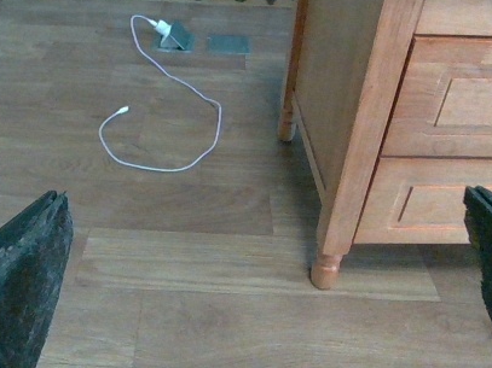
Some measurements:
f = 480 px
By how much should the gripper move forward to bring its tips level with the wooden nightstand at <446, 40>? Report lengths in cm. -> Approximately 36.7 cm.
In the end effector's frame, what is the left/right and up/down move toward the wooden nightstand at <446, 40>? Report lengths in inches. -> Right by 8.7 in, then down by 4.1 in.
